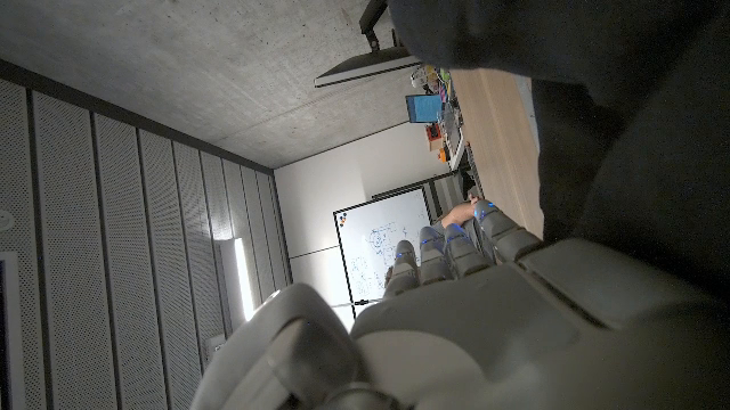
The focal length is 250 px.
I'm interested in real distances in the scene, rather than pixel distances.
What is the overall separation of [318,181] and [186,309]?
146.3cm

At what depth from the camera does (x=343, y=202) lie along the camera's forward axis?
244.2cm

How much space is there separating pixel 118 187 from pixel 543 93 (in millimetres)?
1766

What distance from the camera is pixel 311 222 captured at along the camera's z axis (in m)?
2.504

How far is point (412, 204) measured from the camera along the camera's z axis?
6.572 ft

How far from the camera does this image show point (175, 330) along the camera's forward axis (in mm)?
1367

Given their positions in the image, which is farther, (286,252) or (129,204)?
(286,252)

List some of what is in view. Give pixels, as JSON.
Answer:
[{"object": "hoodie", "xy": [639, 126]}]

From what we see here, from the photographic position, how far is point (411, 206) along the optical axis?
200.4 centimetres

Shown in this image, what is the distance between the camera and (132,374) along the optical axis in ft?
3.787

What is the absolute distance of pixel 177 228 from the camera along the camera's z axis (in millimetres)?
1516

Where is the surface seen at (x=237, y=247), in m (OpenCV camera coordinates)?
(-0.911, 0.196, 1.792)

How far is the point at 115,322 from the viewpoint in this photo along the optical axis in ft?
3.739

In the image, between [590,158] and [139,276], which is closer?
[590,158]

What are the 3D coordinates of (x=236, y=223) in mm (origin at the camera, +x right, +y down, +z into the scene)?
(-1017, 44, 1984)

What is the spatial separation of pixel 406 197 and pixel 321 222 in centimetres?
91.2

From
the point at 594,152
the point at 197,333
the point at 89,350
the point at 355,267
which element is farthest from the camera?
the point at 355,267

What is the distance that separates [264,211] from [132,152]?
1051mm
